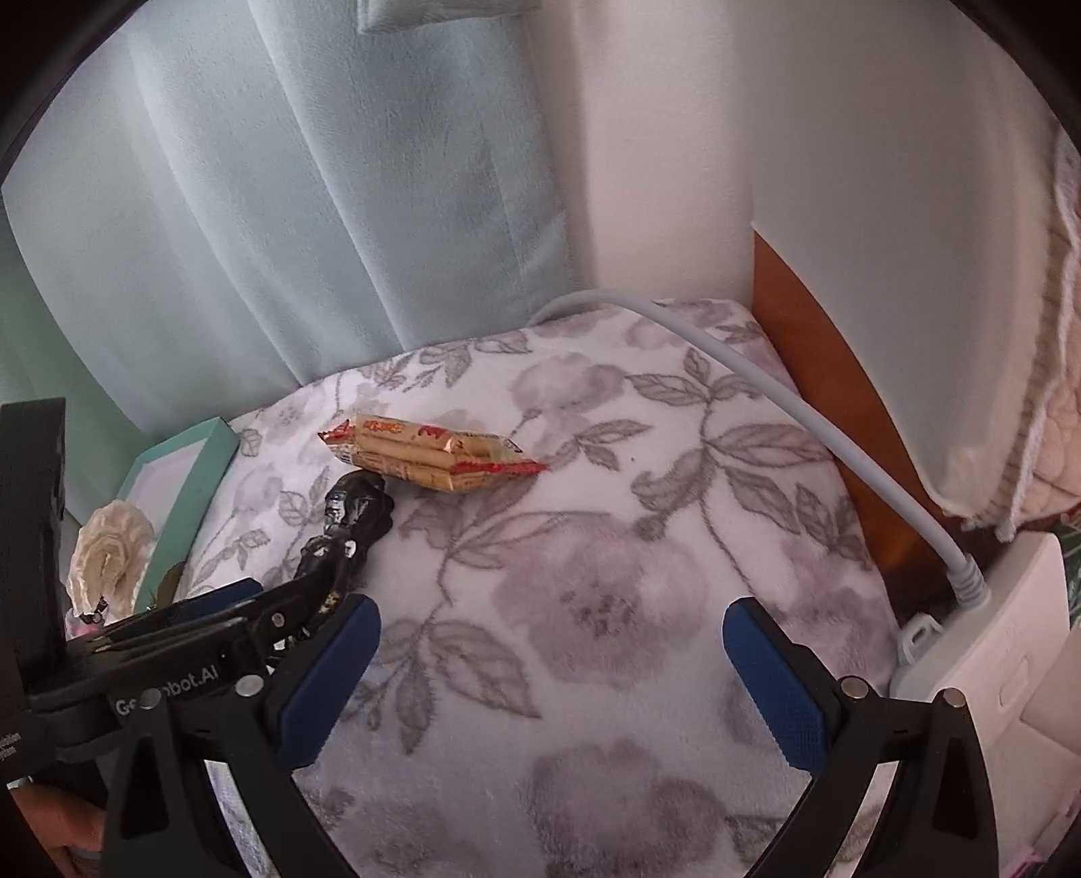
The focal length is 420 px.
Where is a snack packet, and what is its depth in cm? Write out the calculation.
Position in the image: (425, 455)
Edge pixels: (426, 487), (436, 426)
Size in pixels = sqrt((436 - 426)**2 + (487 - 426)**2) = 62 px
Physical size ~ 2.4 cm
Depth = focal length * physical size / size in pixels = 420 * 2.4 / 62 = 16.3 cm
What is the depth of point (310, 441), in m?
0.23
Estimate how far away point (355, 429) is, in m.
0.17
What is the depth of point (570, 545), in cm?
14.3
